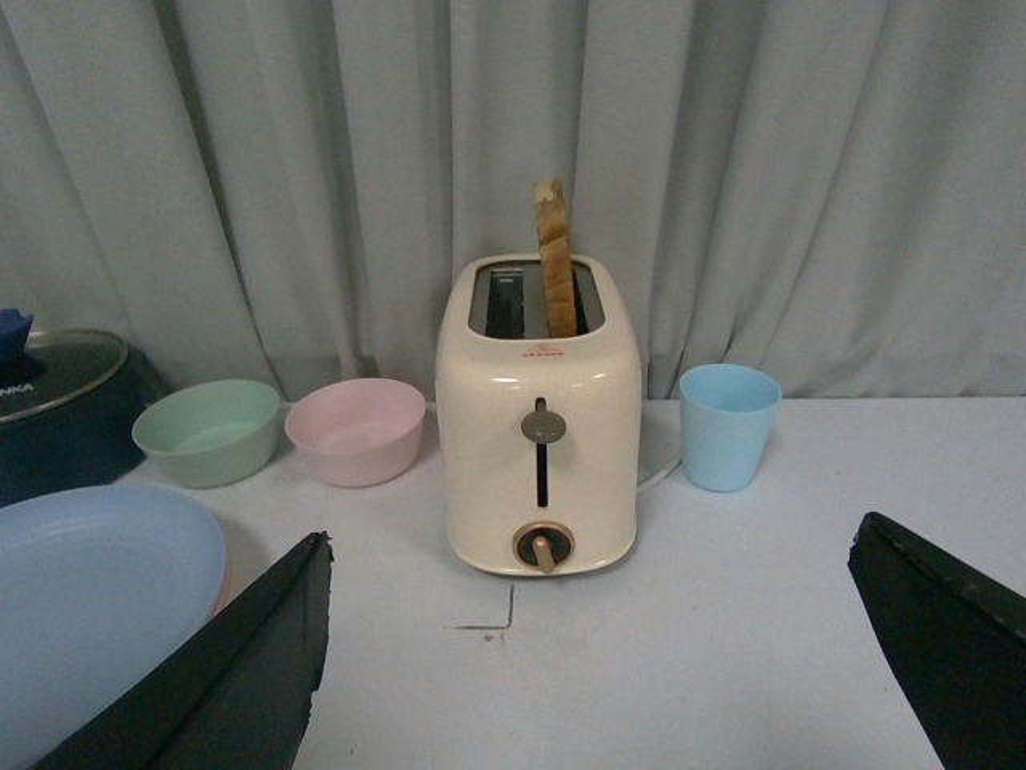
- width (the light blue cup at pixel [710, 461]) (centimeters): 6.5
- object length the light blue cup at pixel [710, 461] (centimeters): 10.1
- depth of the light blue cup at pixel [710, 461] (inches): 19.5
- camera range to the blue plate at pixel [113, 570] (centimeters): 44.0
